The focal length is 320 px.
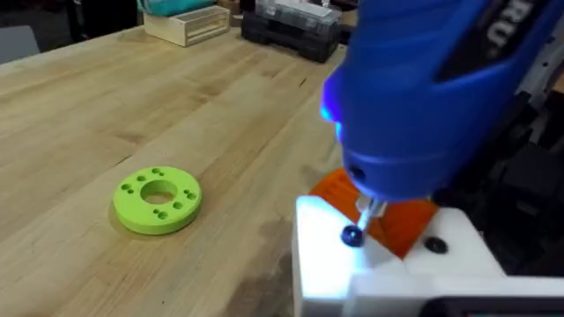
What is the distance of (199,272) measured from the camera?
302 millimetres

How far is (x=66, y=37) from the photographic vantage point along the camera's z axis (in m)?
2.453

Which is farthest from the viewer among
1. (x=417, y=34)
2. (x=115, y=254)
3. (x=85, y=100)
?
(x=85, y=100)

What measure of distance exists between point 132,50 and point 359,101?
0.678 metres

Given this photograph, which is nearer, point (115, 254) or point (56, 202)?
point (115, 254)

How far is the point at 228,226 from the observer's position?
13.78 inches

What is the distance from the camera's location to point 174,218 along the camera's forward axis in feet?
1.053

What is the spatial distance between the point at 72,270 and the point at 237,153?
236 millimetres

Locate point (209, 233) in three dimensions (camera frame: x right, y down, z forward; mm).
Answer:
(-74, 76, 338)

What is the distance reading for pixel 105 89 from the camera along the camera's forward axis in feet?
1.709

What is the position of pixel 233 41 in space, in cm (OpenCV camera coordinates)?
(-11.5, -29.8, 79.7)

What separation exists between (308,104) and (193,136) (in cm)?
24.4

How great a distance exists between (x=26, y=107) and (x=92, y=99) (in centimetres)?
8.2

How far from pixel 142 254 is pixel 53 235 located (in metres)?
0.086

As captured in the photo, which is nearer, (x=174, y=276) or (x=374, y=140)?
(x=374, y=140)

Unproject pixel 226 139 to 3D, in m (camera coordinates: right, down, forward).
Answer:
(-0.078, -0.033, 0.474)

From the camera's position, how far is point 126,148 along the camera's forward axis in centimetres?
42.0

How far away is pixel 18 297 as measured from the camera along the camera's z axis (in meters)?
0.257

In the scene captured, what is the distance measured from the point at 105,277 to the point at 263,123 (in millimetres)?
322

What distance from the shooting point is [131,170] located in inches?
15.34

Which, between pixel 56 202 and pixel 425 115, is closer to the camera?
pixel 425 115

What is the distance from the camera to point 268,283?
0.306 metres

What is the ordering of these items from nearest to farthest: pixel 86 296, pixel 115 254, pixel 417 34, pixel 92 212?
pixel 417 34, pixel 86 296, pixel 115 254, pixel 92 212
